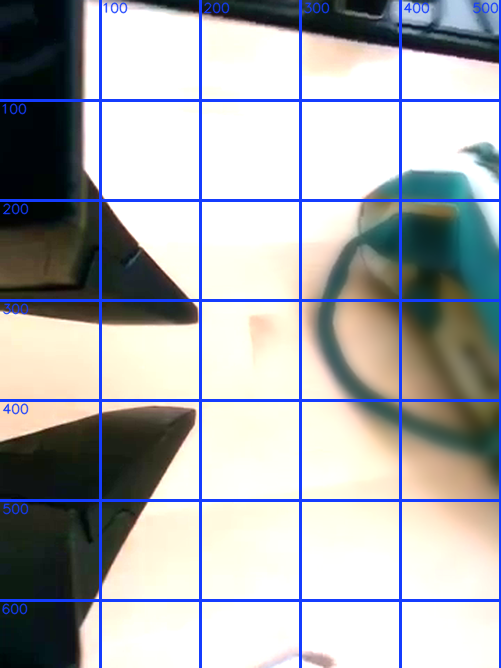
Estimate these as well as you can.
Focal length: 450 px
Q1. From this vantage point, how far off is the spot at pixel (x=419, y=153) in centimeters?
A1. 32.5cm

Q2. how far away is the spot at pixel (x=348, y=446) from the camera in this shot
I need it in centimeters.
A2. 23.7cm

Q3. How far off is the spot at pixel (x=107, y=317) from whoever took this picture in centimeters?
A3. 9.1cm

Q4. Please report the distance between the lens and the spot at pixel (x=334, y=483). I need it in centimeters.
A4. 22.8cm

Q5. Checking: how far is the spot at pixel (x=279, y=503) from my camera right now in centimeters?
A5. 21.8cm

